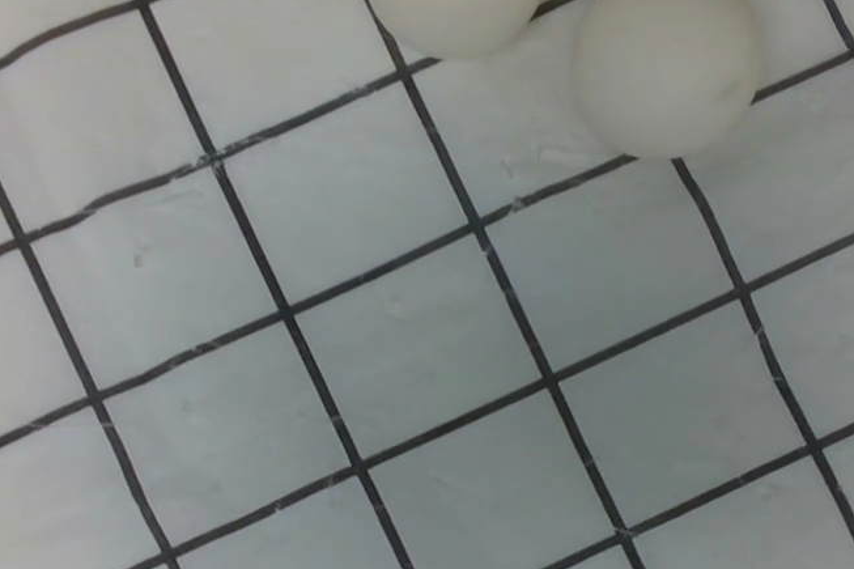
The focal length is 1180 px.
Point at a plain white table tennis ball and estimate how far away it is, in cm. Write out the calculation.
Pixel: (666, 69)
Endpoints: (574, 59), (760, 59)
Span in the image = 760 - 574 = 186 px
Real span ≈ 3.8 cm
Distance from the camera = focal length × real span / span in the image = 1180 × 3.8 / 186 = 24.1 cm
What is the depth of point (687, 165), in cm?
26.7
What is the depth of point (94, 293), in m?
0.264
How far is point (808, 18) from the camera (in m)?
0.270
